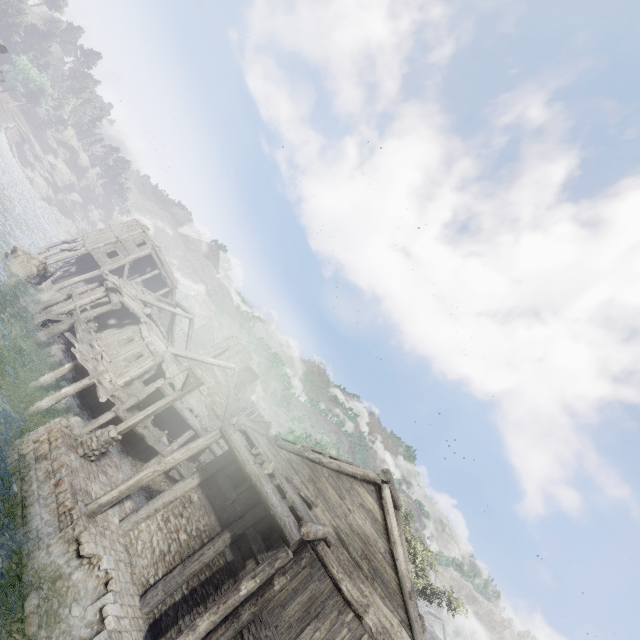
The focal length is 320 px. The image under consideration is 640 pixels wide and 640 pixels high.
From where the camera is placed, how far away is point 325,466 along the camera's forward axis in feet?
40.8

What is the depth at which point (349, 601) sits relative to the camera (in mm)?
9695

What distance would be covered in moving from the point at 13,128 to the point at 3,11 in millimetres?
29488

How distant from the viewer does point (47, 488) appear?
32.7 feet

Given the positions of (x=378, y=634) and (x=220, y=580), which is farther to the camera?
(x=220, y=580)

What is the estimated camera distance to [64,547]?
9.07 metres

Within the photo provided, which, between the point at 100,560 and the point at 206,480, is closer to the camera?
the point at 100,560

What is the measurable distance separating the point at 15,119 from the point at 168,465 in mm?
105232

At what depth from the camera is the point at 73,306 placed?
837 inches

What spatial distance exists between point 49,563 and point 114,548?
1.78m

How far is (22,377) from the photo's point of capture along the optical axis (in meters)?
14.8

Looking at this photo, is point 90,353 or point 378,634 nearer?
point 378,634

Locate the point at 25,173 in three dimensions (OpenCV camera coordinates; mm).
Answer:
(-52400, -26067, 56938)

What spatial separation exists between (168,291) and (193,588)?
33.5 meters

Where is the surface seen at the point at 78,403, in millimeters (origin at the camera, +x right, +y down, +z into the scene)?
(-12783, 4420, 16938)

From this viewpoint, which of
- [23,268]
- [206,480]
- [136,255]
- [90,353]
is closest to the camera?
[206,480]

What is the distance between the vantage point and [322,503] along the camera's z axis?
11.7 m

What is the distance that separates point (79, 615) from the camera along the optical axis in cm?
856

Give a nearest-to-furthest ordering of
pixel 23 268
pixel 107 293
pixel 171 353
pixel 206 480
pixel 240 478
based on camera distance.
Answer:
pixel 206 480 → pixel 240 478 → pixel 171 353 → pixel 107 293 → pixel 23 268

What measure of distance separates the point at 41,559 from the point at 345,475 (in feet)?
30.4

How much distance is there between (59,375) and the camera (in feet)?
52.2

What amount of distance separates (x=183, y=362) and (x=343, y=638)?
16.1 m

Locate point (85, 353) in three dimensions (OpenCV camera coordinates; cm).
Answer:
(-1194, 171, 1630)
